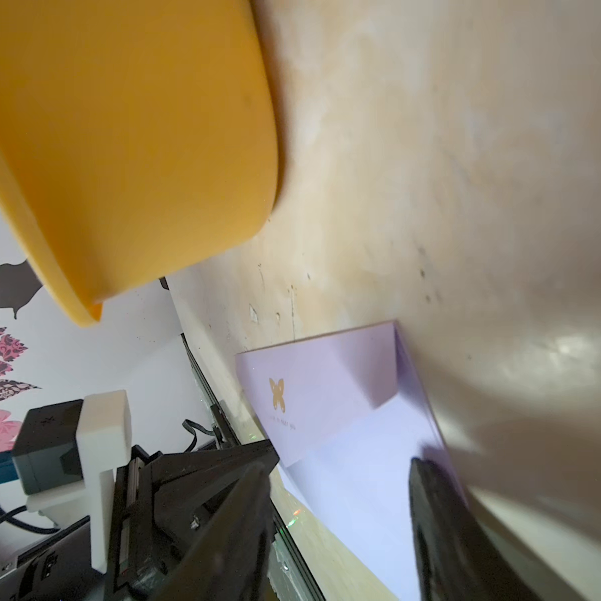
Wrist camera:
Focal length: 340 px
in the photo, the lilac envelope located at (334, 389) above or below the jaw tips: Above.
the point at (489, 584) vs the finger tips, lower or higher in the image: Lower.
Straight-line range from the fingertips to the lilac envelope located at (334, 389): 3 centimeters.
